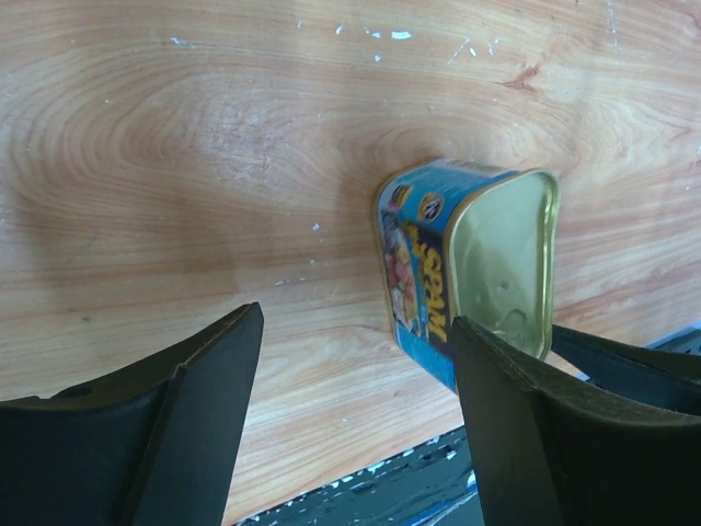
Input: What distance separates the surface at (273, 418) from the surface at (404, 186)? Reply in plain English.
Output: They're about 11.4 centimeters apart.
Input: At what distance from the camera does the surface at (218, 70) appear? Reply in plain English.
Output: Approximately 13.1 centimeters.
Input: Judge whether the surface at (273, 418) lies more than 10 centimeters away from the camera. Answer yes or no.
Output: yes
Input: How far is the surface at (58, 368) from where the picture was taken? Reply in plain English.
Output: I'd estimate 13.5 centimeters.
Input: Tell which is farther away: the surface at (355, 46) or the surface at (338, 279). Reply in plain English.
Output: Looks like the surface at (338, 279).
Input: In this picture, how far from the camera is the surface at (256, 327)? Reply in plain English.
Output: The depth is 14.4 centimeters.
